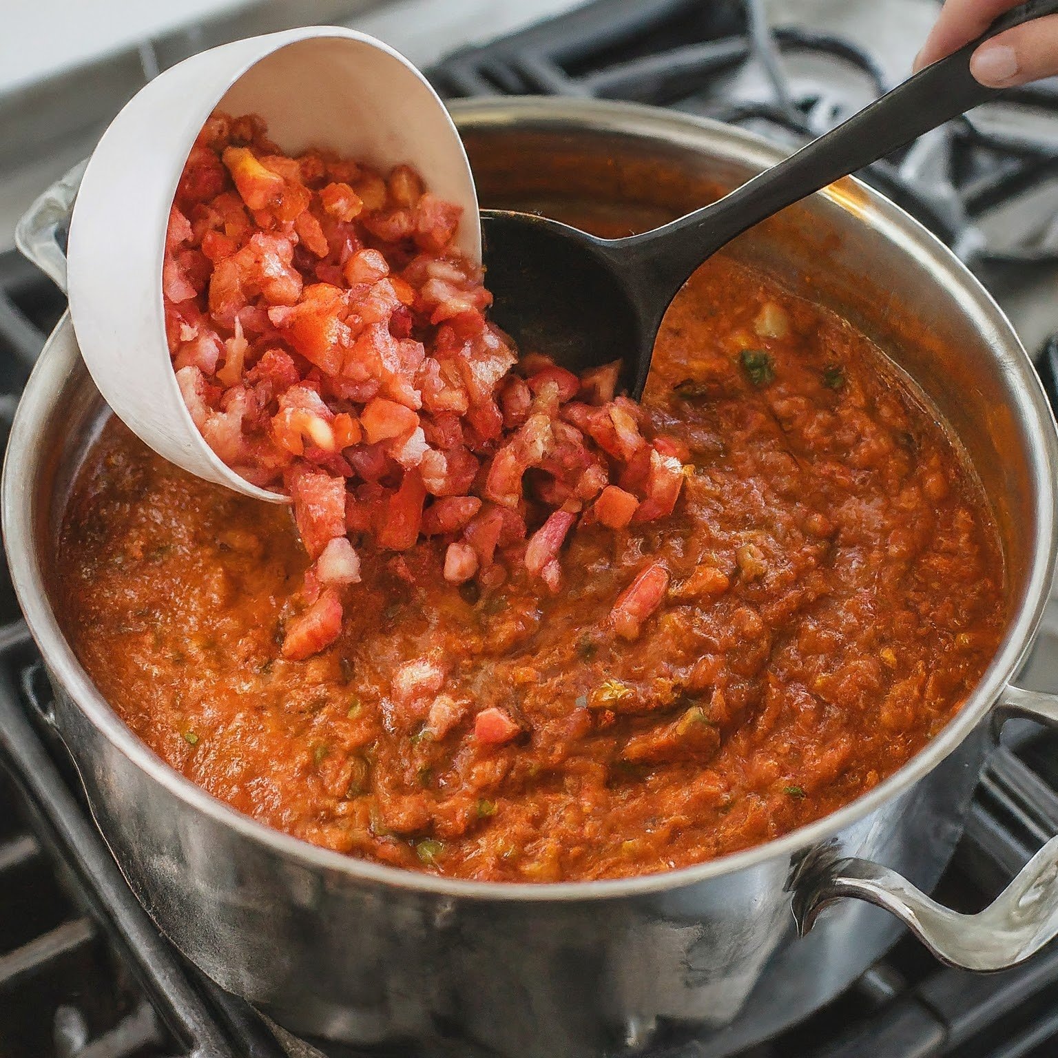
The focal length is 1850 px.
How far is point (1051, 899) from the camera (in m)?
0.402
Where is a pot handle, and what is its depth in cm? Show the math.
Location: (49, 225)
Opposite edges: (40, 270), (78, 162)
Apparent size = √((78 − 40)² + (270 − 162)²) = 114 px
Real size ≈ 3.2 cm
Distance from the camera = focal length × real size / apparent size = 1850 × 3.2 / 114 = 51.9 cm
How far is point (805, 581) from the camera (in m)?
0.517
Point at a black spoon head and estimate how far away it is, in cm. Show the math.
Location: (562, 296)
Opposite edges: (481, 216), (645, 377)
Apparent size = √((645 − 481)² + (377 − 216)²) = 230 px
Real size ≈ 6.8 cm
Distance from the camera = focal length × real size / apparent size = 1850 × 6.8 / 230 = 54.7 cm
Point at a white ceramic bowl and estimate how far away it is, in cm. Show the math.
Location: (148, 175)
Opposite edges: (85, 361), (377, 43)
Apparent size = √((377 − 85)² + (361 − 43)²) = 432 px
Real size ≈ 10.7 cm
Distance from the camera = focal length × real size / apparent size = 1850 × 10.7 / 432 = 45.8 cm
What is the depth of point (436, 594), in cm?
51.5
